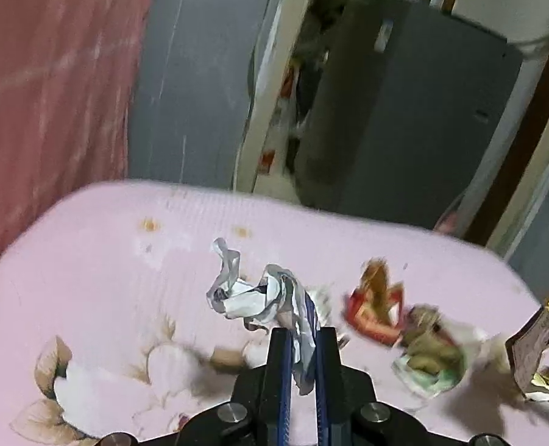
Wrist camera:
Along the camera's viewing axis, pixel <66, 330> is 6.2 in out.
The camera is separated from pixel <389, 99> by 39.8 in.
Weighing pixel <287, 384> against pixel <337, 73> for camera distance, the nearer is pixel <287, 384>.
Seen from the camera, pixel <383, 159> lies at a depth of 44.1 in.
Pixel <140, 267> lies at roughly 8.4 in from the camera.
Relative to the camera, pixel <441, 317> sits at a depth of 9.9 in.
